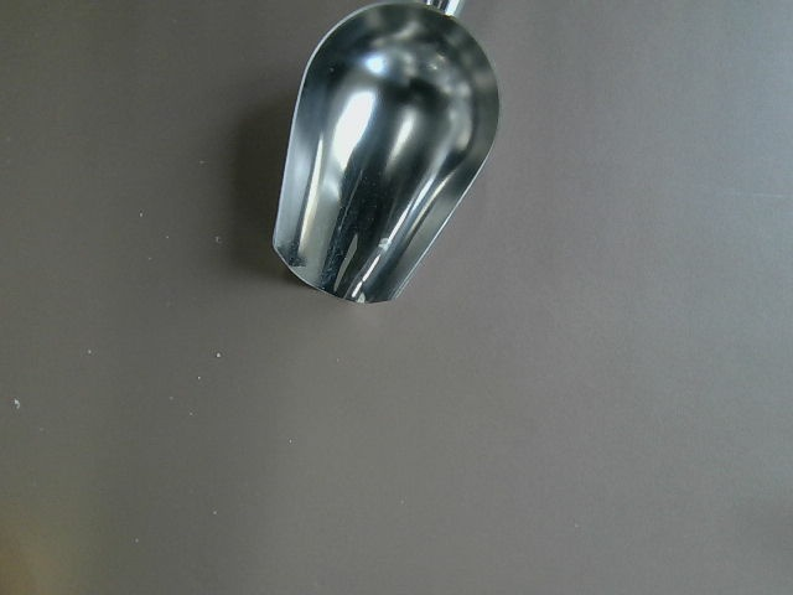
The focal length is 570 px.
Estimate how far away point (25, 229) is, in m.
0.31
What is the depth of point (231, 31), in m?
0.32
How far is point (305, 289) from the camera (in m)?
0.32
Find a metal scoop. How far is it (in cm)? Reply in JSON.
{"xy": [394, 123], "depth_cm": 29.8}
